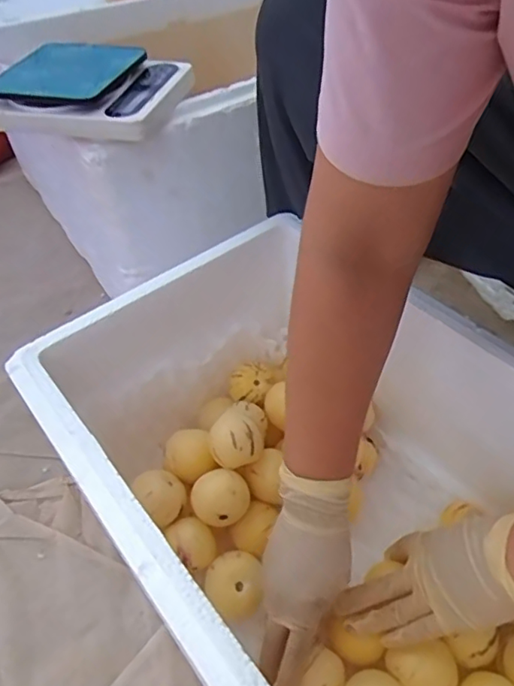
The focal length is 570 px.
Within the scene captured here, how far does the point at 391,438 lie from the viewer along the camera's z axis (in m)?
0.552

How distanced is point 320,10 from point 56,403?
341 mm

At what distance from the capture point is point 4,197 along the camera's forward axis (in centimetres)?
109.2

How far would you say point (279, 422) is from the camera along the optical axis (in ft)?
1.847

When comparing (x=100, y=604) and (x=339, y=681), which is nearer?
(x=339, y=681)

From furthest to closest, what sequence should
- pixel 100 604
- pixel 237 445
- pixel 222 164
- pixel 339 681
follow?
pixel 222 164 > pixel 100 604 > pixel 237 445 > pixel 339 681

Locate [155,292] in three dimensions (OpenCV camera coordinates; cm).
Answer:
(-8.7, -4.3, 48.3)

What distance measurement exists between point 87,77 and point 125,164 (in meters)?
0.088

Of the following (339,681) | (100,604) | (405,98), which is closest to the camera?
(405,98)

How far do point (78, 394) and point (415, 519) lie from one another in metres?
0.340

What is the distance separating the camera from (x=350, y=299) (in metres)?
0.358

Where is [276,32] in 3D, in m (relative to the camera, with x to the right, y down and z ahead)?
(0.015, -0.240, 0.441)

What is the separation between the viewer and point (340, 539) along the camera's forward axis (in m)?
0.424

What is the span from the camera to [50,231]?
986 millimetres

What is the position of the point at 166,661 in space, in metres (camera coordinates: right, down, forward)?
(-0.079, 0.277, 0.490)

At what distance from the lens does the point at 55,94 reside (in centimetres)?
52.9

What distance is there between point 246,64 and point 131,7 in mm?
299

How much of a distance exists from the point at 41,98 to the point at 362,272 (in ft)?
1.207

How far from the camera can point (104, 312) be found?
47.1cm

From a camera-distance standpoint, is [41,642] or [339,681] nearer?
[339,681]

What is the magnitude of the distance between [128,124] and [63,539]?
1.359 ft

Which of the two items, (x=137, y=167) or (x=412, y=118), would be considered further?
(x=137, y=167)

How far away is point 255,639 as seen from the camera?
17.72 inches
